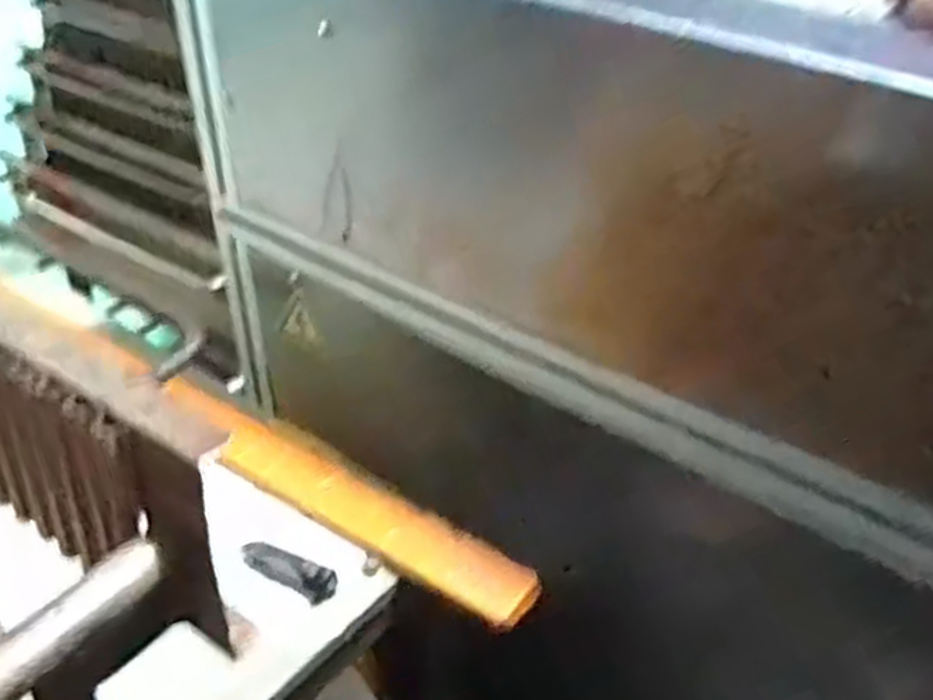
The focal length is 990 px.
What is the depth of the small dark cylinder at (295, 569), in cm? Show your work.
Endpoints: (241, 550), (335, 592)
Real size ≈ 5.1 cm
Size in the image = √((335 − 241)² + (592 − 550)²) = 103 px
Depth = focal length × real size ÷ size in the image = 990 × 5.1 ÷ 103 = 49.0 cm
